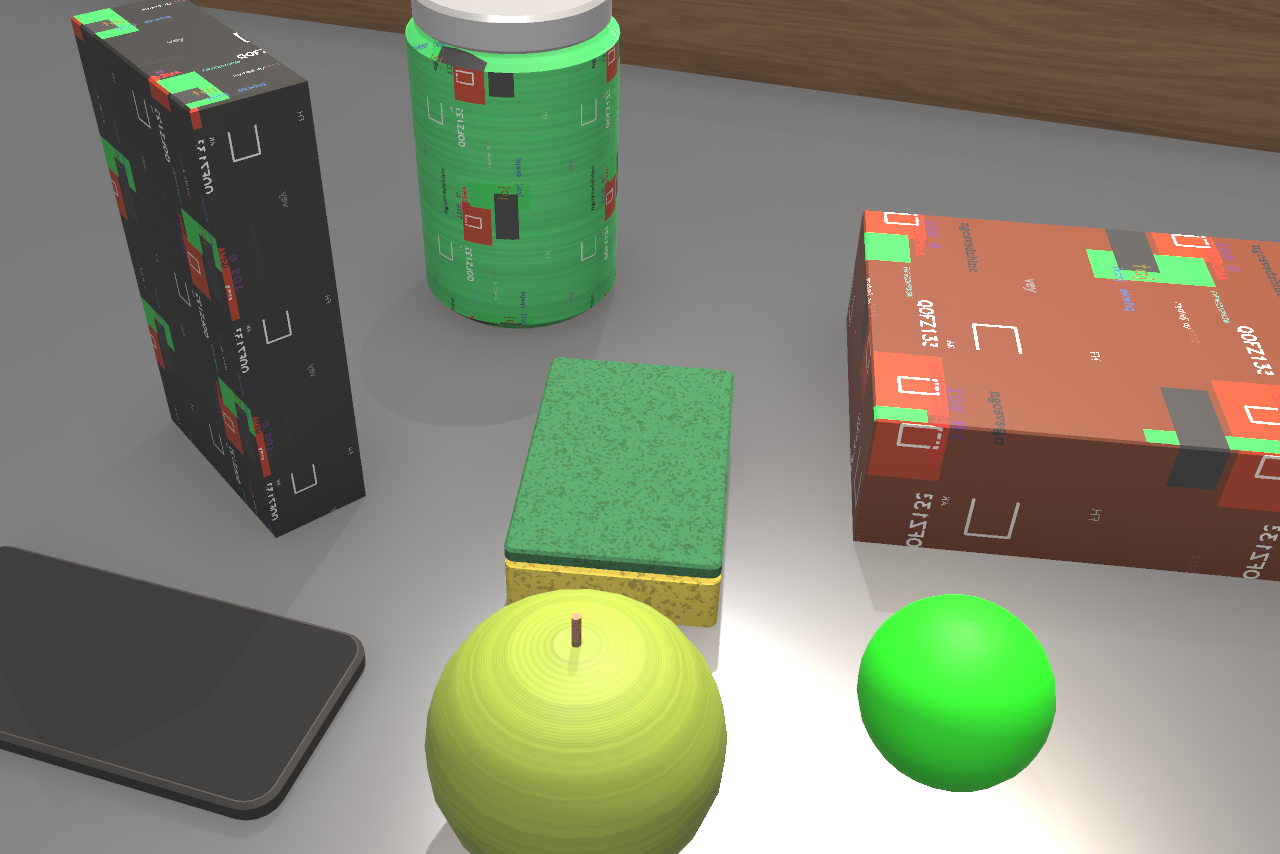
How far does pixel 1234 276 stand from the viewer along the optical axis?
1.681ft

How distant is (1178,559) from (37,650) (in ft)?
1.264

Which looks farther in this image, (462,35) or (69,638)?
(462,35)

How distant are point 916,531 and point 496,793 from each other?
206mm

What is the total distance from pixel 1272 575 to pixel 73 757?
0.400 m

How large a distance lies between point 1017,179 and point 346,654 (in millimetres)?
460

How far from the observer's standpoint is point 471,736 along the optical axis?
12.59 inches

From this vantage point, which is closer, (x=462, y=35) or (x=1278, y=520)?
(x=1278, y=520)

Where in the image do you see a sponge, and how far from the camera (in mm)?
[626,487], 443 mm

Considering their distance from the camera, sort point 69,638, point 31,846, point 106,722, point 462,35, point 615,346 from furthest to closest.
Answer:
point 615,346 → point 462,35 → point 69,638 → point 106,722 → point 31,846

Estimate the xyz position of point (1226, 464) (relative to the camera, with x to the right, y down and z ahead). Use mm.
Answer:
(195, 12, 429)

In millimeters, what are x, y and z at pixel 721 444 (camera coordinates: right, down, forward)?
(29, 6, 463)

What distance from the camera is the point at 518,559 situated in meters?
0.420

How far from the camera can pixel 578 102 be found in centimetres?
50.9

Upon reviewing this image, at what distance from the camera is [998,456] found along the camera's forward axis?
43.7cm

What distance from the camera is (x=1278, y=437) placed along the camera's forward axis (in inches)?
17.00

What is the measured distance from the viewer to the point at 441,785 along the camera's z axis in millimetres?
329

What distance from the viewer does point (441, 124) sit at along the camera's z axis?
51.4cm
